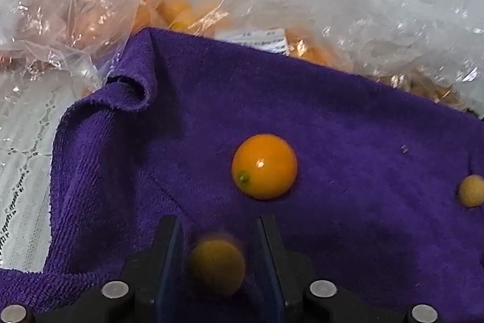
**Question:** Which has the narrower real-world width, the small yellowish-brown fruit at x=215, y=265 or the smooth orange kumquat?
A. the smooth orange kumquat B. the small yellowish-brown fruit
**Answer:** B

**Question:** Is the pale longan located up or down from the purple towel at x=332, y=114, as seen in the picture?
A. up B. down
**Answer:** B

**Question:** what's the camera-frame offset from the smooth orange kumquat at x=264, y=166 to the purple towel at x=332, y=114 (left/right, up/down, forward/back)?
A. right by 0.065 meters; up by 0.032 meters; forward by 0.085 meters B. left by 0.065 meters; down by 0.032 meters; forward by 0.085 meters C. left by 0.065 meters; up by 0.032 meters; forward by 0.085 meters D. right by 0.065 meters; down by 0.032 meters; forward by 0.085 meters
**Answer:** A

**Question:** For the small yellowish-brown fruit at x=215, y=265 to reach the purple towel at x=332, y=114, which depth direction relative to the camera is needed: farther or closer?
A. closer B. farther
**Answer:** B

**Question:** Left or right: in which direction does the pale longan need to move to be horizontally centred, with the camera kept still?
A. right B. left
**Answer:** B

